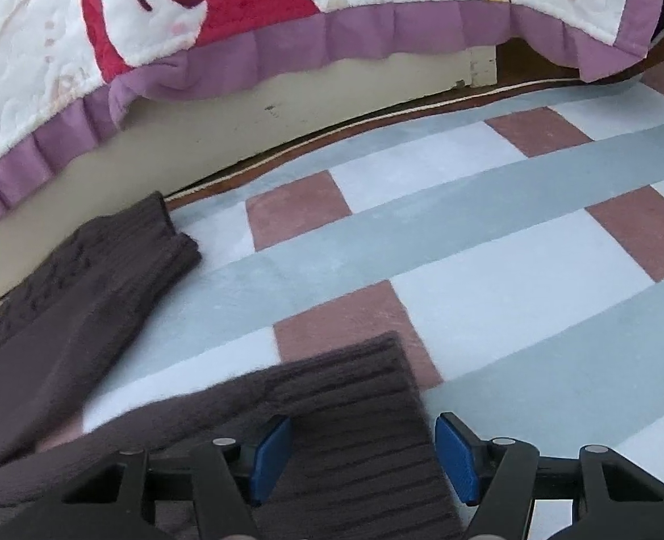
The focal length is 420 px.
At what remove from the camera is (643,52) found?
0.237 m

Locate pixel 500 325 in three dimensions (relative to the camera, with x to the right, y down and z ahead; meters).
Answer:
(0.087, 0.027, 0.198)

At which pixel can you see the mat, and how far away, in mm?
[567, 275], 207 mm

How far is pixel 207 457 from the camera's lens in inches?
3.16

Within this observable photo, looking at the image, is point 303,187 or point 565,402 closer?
point 565,402

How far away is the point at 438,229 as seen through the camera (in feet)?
0.826

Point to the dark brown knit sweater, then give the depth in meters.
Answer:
(345, 418), 0.165 meters

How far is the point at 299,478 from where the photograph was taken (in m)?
0.145

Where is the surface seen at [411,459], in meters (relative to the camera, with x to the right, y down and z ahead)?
(0.029, 0.070, 0.139)

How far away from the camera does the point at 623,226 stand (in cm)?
21.6

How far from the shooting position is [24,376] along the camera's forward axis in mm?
245

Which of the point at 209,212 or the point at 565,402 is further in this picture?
the point at 209,212

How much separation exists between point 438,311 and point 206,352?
0.136m

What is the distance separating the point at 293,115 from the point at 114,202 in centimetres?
17.4

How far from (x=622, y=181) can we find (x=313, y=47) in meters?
0.250

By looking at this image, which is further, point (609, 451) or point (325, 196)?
point (325, 196)

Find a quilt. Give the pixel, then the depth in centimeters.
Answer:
[197, 19], 24.6 centimeters

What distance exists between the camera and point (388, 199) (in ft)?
0.917

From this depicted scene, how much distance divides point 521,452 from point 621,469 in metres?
0.024

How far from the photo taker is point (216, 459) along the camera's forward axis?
8.0cm
